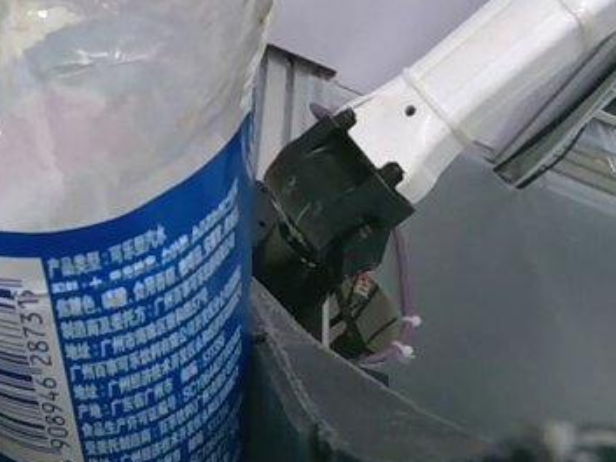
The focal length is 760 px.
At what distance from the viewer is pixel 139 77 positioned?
0.08 metres

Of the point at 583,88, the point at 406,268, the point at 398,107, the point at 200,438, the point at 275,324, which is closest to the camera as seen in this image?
the point at 200,438

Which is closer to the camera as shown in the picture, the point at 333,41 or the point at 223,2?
the point at 223,2

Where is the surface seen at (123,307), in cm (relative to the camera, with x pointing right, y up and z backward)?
(-2.1, -0.9, -8.3)

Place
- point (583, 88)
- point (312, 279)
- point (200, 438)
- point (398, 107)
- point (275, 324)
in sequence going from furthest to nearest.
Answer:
point (583, 88)
point (312, 279)
point (398, 107)
point (275, 324)
point (200, 438)

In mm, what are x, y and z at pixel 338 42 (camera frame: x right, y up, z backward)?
(29, 192, -784)

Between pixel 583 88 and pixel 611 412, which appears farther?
pixel 583 88

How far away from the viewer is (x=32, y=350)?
8.3cm

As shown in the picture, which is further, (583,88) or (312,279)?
(583,88)

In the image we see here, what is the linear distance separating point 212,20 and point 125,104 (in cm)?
1.4

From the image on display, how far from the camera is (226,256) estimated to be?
3.70 inches

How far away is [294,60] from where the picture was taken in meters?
0.80

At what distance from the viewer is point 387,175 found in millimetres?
467

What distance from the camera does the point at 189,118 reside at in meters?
0.08

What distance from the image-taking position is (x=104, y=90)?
0.07 metres

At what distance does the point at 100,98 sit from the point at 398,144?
0.40 m

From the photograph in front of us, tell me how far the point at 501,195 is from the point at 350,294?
28.0 centimetres

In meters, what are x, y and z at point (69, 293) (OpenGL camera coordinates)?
(-0.026, -0.007, -0.080)

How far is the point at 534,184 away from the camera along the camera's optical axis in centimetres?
86.8

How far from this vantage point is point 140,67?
76mm

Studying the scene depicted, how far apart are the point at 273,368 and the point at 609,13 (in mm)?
406
